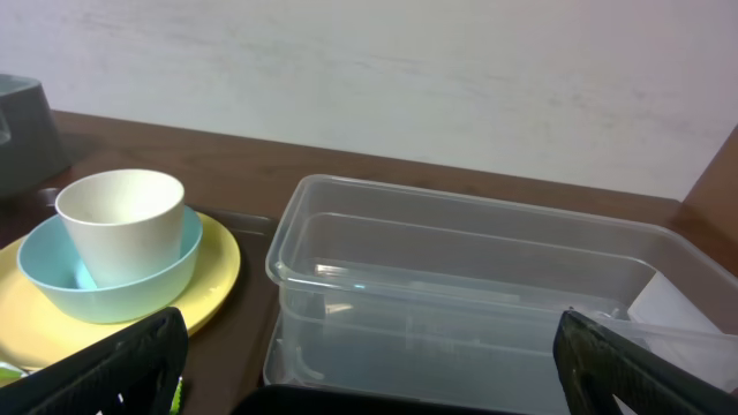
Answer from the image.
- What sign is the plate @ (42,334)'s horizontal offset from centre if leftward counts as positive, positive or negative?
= positive
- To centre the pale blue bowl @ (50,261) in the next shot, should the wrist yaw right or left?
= left
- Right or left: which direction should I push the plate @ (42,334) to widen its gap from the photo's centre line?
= left
